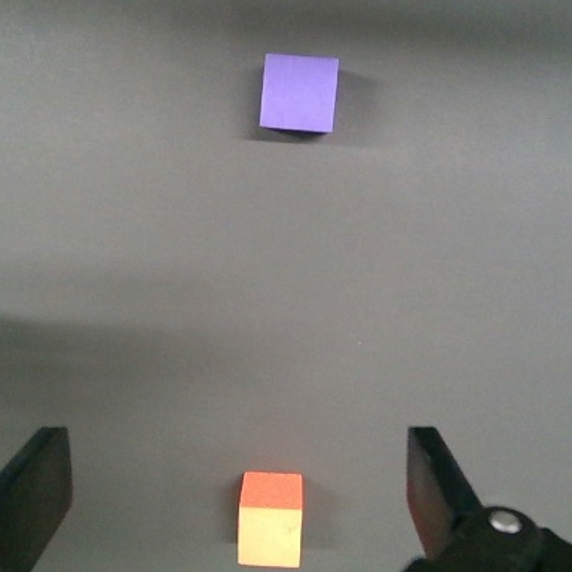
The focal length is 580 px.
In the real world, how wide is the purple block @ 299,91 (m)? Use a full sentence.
The span of the purple block @ 299,91 from edge to edge is 0.064 m.
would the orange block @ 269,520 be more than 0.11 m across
Nope
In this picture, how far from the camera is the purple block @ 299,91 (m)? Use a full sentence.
The depth at the purple block @ 299,91 is 0.476 m.
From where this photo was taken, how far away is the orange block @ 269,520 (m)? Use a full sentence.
Along the camera's viewing axis, the orange block @ 269,520 is 0.542 m out.
